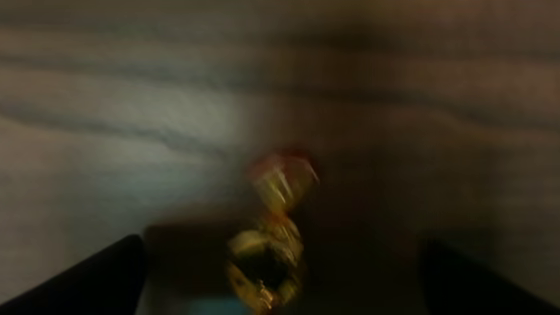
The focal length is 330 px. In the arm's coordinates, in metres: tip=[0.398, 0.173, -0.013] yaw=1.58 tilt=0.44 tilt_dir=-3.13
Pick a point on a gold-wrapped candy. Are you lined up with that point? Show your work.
Gold-wrapped candy: at (267, 245)
Spot straight below the gripper: (287, 238)
Gap right in the picture ≈ -0.005 m
Gap up in the picture ≈ 0.002 m
Picture right, in the arm's axes = (cos(yaw), sin(yaw)) = (cos(1.58), sin(1.58)) = (-0.009, 1.000)
Picture up, in the arm's axes = (-sin(yaw), cos(yaw)) = (-1.000, -0.009)
Move = gap right × picture right + gap up × picture up = -0.005 × (-0.009, 1.000) + 0.002 × (-1.000, -0.009) = (-0.002, -0.005) m
Target = tip + move = (0.398, 0.173) + (-0.002, -0.005) = (0.396, 0.168) m
Distance to move = √((-0.002)² + (-0.005)²) = 0.005 m
Lined up (within 0.02 m)? 0.005 < 0.02, so yes
